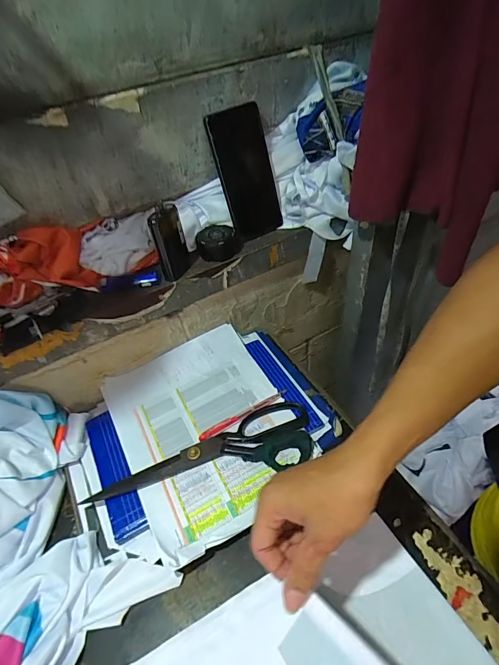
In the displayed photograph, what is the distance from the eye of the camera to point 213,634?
0.365m

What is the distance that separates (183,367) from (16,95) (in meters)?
0.374

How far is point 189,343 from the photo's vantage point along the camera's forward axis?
22.86 inches

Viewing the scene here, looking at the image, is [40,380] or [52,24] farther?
[40,380]

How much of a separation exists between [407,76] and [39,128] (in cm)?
37.3

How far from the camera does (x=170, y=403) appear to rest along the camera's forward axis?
531 mm

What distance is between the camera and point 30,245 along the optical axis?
428 mm

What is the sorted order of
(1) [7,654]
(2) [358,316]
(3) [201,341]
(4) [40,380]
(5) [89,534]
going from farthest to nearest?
(2) [358,316] → (3) [201,341] → (4) [40,380] → (5) [89,534] → (1) [7,654]

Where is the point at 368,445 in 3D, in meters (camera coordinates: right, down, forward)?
(0.096, 0.091, 0.297)

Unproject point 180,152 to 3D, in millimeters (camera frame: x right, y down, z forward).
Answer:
(-90, -236, 481)

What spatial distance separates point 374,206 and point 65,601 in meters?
0.566

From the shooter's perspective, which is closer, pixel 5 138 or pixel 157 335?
pixel 5 138

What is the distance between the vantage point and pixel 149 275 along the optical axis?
48.9cm

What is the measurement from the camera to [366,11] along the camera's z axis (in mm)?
508

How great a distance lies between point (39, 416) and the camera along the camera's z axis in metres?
0.491

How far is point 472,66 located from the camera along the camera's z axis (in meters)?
0.346

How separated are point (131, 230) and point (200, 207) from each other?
0.341 feet

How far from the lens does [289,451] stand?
1.525 ft

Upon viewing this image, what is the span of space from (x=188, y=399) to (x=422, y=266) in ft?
1.481

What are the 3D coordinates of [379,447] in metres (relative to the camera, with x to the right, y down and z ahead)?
(0.104, 0.092, 0.295)

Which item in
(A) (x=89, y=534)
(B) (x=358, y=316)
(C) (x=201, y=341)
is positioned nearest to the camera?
(A) (x=89, y=534)

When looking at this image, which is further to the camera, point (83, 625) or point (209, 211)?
point (209, 211)

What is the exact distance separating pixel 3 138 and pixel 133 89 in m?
0.143
